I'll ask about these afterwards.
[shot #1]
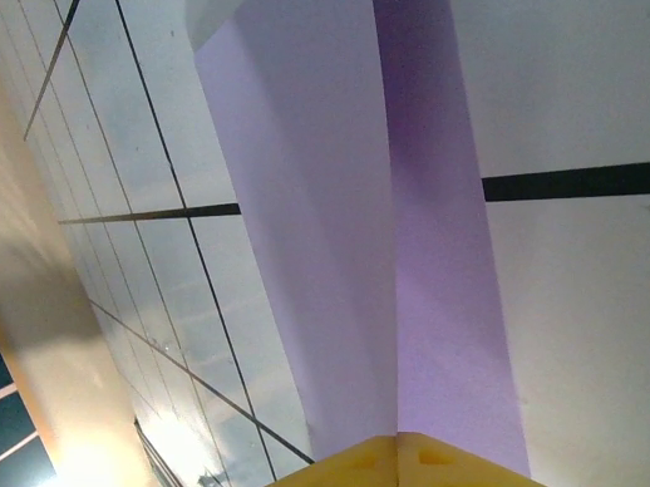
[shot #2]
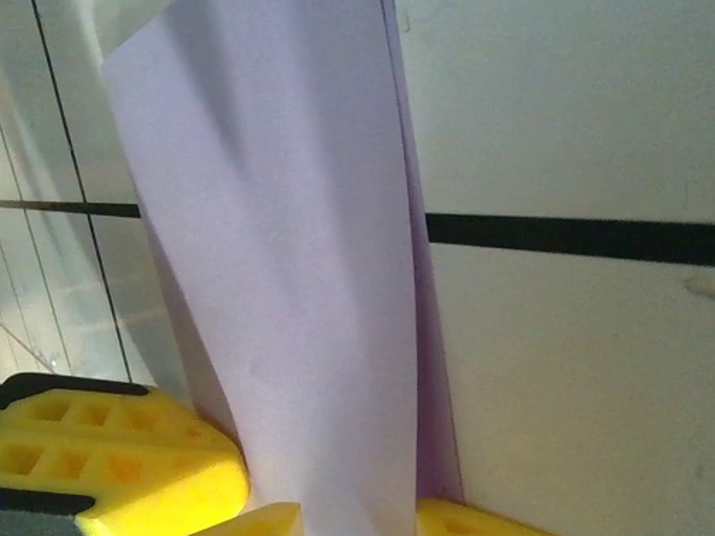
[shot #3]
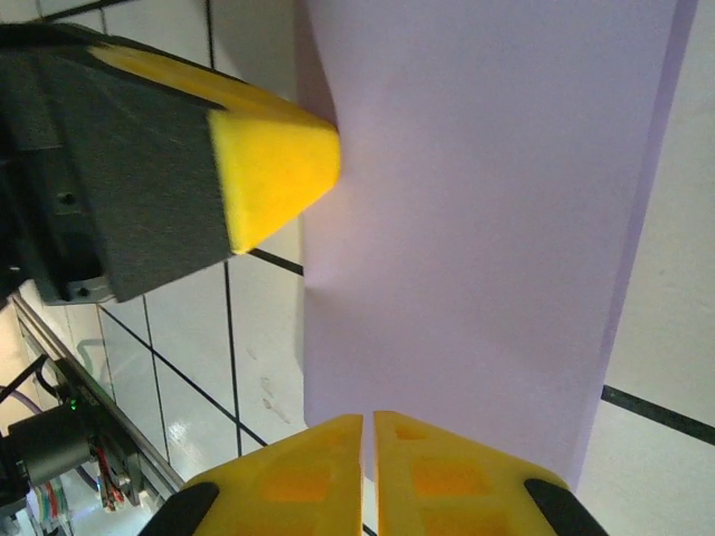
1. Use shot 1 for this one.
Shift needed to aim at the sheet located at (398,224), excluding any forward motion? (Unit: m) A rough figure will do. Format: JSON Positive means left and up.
{"left_m": 0.00, "up_m": 0.04}
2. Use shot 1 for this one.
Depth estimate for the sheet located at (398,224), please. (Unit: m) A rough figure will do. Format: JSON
{"answer_m": 0.10}
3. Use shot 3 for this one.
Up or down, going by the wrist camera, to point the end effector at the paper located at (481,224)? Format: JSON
{"answer": "up"}
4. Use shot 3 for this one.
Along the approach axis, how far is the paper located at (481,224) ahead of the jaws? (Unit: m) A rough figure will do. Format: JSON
{"answer_m": 0.04}
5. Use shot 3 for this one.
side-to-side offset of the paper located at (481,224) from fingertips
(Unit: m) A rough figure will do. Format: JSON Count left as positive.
{"left_m": -0.03}
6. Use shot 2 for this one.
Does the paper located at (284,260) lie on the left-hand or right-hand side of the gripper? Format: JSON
{"answer": "left"}
